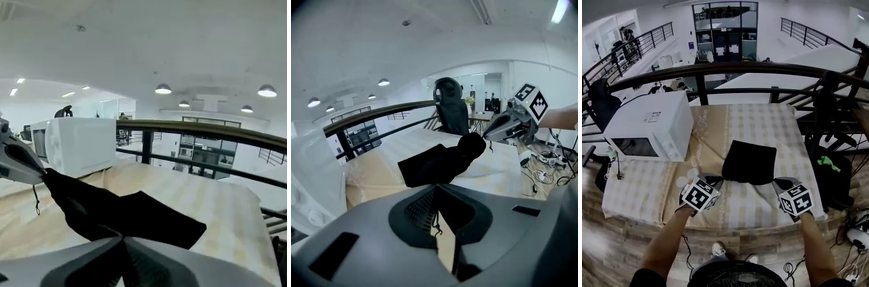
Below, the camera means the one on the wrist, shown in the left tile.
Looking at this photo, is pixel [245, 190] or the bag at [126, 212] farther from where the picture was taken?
Pixel [245, 190]
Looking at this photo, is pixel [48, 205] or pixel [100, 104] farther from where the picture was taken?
Pixel [100, 104]
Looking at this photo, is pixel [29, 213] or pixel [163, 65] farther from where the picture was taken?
Pixel [163, 65]
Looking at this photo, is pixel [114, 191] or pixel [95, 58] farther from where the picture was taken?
Pixel [95, 58]
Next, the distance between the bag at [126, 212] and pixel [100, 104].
Around 6800 millimeters
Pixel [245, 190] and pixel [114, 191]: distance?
Around 562 millimeters
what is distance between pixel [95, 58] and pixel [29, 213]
Around 3913 millimeters
